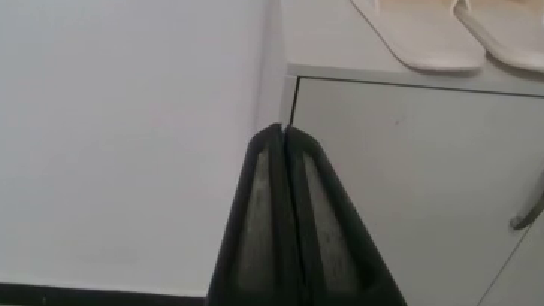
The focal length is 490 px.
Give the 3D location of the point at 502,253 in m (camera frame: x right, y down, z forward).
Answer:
(0.220, 0.096, 0.474)

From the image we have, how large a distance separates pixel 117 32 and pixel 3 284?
0.57 m

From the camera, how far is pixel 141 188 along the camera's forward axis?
749 millimetres

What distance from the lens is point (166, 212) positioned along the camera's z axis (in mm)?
783

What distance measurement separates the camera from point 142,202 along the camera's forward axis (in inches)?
30.18

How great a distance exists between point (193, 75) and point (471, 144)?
37.2cm

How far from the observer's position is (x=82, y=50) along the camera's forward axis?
608mm

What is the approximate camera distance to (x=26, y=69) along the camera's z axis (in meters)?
0.62

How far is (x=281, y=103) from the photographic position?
1.150 feet

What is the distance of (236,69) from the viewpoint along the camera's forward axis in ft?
2.08

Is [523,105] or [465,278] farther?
[465,278]

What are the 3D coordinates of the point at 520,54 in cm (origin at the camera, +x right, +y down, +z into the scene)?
(17.4, -6.9, 35.2)

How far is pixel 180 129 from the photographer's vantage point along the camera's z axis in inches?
27.00

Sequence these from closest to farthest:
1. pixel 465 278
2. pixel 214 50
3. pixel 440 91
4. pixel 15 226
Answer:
pixel 440 91 → pixel 465 278 → pixel 214 50 → pixel 15 226

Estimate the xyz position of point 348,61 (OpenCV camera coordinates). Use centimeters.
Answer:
(5.3, -6.4, 34.7)

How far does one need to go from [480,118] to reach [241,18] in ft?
1.07

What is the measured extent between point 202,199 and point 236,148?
11.9 cm

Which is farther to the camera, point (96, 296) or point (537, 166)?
point (96, 296)

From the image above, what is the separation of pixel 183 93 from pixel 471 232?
394 millimetres

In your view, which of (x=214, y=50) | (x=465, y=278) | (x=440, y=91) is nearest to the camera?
(x=440, y=91)

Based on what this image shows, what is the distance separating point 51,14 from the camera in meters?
0.58

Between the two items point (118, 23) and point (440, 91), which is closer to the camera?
point (440, 91)

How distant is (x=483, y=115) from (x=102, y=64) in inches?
18.24
